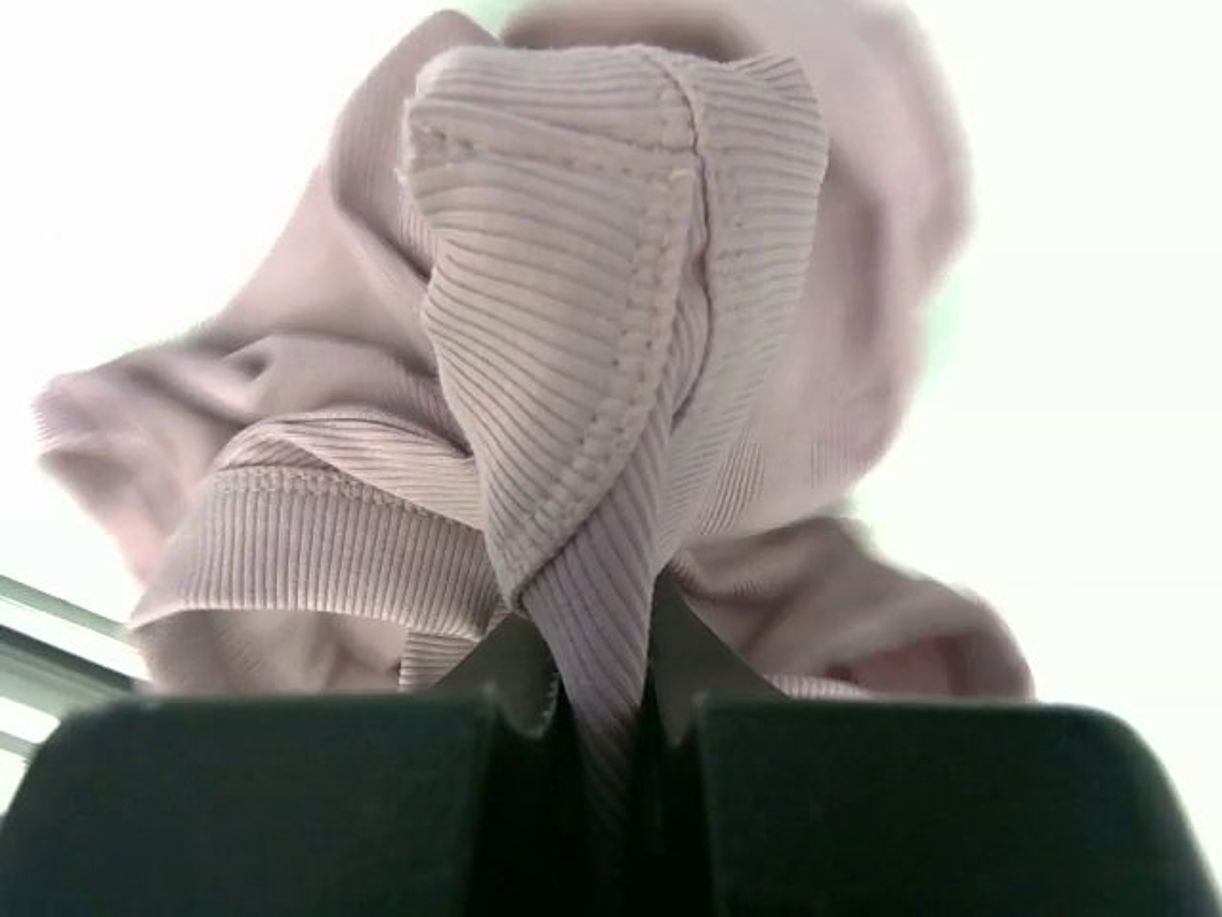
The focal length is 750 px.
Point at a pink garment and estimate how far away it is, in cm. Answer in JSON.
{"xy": [548, 352], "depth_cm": 10.3}
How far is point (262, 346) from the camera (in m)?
0.173
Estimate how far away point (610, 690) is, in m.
0.087
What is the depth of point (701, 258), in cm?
11.0
